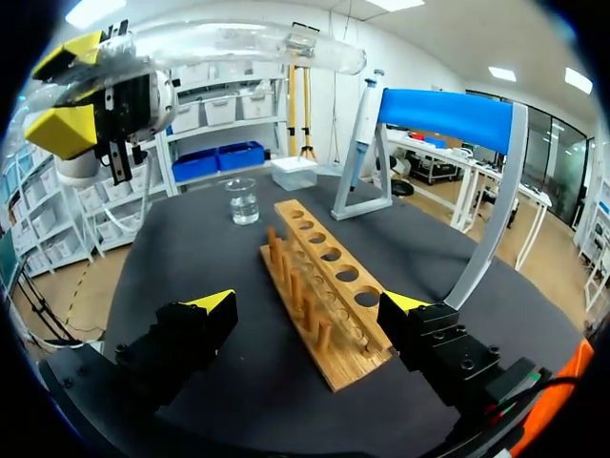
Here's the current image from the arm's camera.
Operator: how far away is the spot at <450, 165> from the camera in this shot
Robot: Approx. 277.2 cm
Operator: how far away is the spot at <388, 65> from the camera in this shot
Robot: Approx. 229.0 cm
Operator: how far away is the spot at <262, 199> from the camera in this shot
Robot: Approx. 51.4 cm
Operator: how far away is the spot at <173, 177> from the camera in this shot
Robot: Approx. 145.2 cm
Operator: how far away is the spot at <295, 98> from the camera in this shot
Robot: Approx. 202.7 cm
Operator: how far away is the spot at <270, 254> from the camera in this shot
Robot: Approx. 28.0 cm
